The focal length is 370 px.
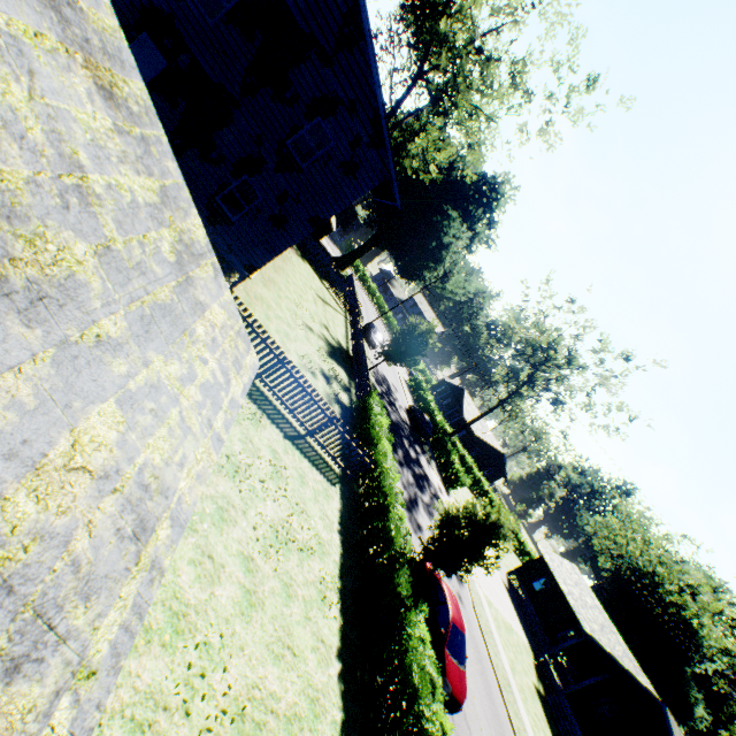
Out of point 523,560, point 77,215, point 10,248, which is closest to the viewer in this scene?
point 10,248

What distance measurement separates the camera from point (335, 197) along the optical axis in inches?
584

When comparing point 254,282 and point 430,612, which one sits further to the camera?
point 254,282

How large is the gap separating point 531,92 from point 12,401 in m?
34.4

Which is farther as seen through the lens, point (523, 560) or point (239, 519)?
point (523, 560)

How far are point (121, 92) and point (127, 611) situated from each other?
11.1 ft

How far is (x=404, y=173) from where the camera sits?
4141cm

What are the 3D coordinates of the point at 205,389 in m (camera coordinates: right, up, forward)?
(-1.27, -0.17, 2.87)

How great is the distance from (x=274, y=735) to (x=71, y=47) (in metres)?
10.00

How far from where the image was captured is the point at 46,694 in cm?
126

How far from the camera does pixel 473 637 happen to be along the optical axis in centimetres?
1950

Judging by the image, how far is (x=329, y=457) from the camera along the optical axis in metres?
15.5

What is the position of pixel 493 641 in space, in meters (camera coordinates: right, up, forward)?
(7.54, -16.36, 22.05)

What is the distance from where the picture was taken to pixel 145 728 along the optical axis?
5266 millimetres

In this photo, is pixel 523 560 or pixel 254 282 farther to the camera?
pixel 523 560

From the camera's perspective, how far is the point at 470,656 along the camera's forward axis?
58.3 ft

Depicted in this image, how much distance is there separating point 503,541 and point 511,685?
1252 cm

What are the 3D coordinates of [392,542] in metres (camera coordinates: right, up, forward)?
(0.86, -6.08, 12.85)

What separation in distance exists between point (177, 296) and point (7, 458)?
5.65ft

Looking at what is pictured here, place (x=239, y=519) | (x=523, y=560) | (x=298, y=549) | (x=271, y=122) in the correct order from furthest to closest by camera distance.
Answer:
(x=523, y=560)
(x=271, y=122)
(x=298, y=549)
(x=239, y=519)

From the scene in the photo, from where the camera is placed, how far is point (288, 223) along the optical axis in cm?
1514

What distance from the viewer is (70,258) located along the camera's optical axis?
1843 millimetres

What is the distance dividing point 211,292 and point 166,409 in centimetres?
149
